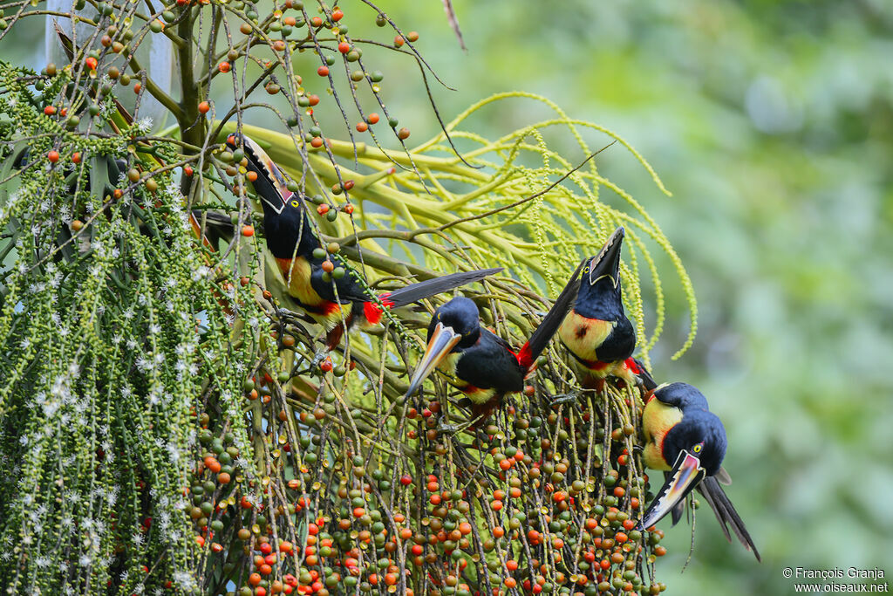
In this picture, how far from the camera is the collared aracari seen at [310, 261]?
1.55 metres, roughly.
